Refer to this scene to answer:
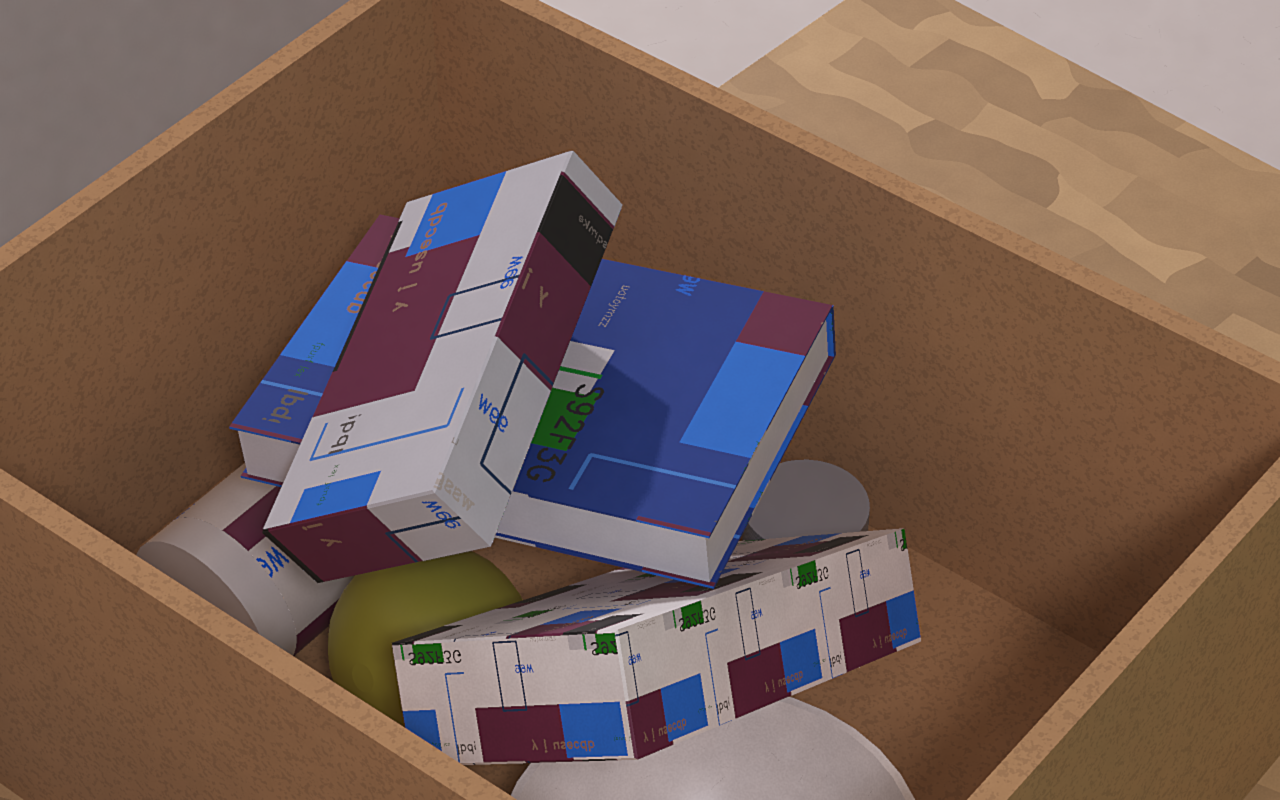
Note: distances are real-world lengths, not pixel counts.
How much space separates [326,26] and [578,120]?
0.10 m

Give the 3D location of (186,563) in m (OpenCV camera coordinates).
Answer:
(-0.160, 0.058, 1.102)

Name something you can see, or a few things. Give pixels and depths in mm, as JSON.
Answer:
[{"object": "box", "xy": [445, 372], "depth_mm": 999}]

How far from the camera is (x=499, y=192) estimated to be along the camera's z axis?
105.2 centimetres

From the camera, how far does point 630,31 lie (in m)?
2.52

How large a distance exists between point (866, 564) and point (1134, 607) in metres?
0.11

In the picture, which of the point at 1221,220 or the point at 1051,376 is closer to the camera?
the point at 1051,376

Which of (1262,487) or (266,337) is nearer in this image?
(1262,487)

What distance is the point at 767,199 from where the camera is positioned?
1122 mm

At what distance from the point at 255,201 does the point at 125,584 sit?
237mm

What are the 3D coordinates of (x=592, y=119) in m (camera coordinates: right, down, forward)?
(-0.018, -0.104, 1.161)

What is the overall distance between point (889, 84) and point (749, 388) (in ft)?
1.26

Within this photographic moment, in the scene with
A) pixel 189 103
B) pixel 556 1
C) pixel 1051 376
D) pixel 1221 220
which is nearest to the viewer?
pixel 1051 376

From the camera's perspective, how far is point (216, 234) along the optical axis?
3.740 ft

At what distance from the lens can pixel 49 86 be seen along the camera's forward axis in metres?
1.58

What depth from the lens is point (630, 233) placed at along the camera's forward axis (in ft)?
3.89

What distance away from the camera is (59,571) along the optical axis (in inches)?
38.50

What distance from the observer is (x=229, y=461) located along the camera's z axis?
1212mm
